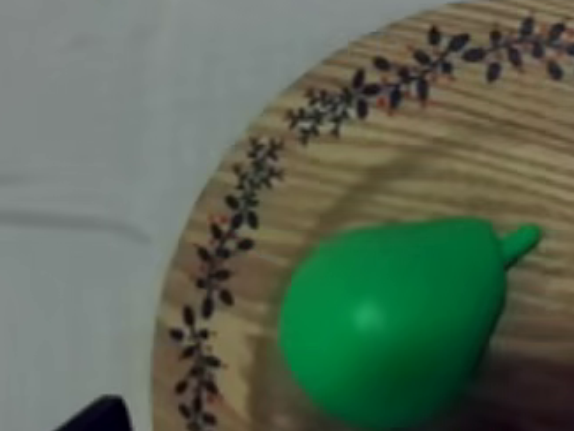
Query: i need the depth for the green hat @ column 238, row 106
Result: I can't find the green hat in this picture.
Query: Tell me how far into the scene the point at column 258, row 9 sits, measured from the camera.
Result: ~12.7 inches
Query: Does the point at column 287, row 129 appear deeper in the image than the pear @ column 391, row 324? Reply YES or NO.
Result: YES
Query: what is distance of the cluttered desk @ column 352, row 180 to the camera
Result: I can't spot any cluttered desk.
